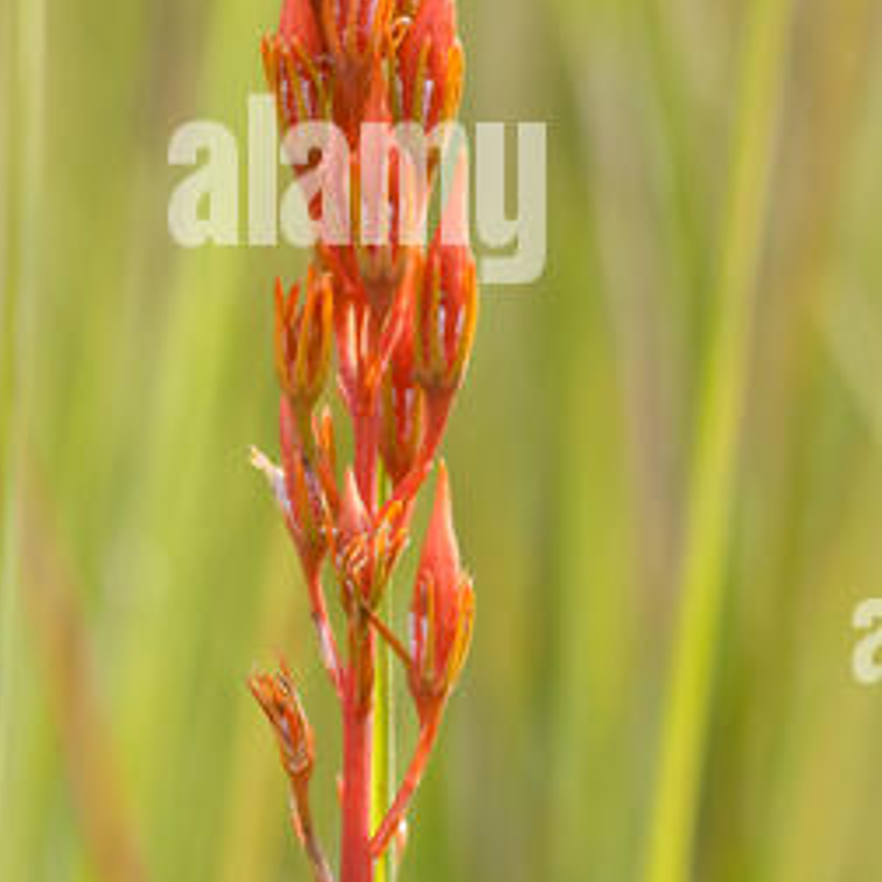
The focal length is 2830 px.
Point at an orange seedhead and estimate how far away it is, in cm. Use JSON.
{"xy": [369, 246], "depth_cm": 14.1}
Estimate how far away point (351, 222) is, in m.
0.142
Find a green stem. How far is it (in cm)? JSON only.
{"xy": [379, 810], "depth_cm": 15.3}
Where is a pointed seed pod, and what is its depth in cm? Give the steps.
Position in the image: (439, 610)
Opposite edges: (432, 712), (446, 467)
Size in pixels = √((446 − 432)² + (712 − 467)²) = 245 px
Physical size ≈ 1.3 cm
Depth = focal length × physical size ÷ size in pixels = 2830 × 1.3 ÷ 245 = 15.0 cm
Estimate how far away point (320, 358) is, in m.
0.144
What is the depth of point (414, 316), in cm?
14.5
